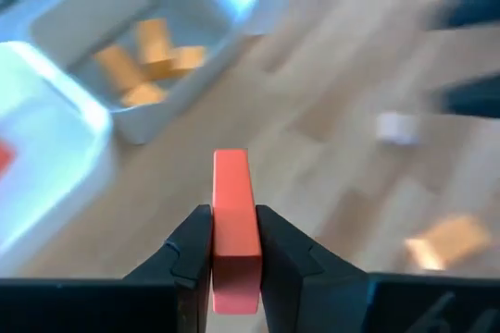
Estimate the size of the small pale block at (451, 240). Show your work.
Real size ~ 7.0 cm
Edges: (415, 260), (481, 226)
Apparent size = sqrt((481 - 415)**2 + (260 - 226)**2) = 74 px
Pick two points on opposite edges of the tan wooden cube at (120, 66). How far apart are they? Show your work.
Real size ~ 3.3 cm
Edges: (108, 76), (132, 58)
Apparent size = sqrt((132 - 108)**2 + (76 - 58)**2) = 30 px
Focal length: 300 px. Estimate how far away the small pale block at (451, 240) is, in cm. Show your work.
Depth = focal length * real size / apparent size = 300 * 7.0 / 74 = 28.4 cm
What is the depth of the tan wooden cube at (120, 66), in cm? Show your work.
Depth = focal length * real size / apparent size = 300 * 3.3 / 30 = 33.0 cm
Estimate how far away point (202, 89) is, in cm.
32.7
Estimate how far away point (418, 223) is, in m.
0.29
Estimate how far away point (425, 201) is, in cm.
30.1
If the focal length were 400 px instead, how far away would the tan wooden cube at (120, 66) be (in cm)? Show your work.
Depth = focal length * real size / apparent size = 400 * 3.3 / 30 = 44.0 cm
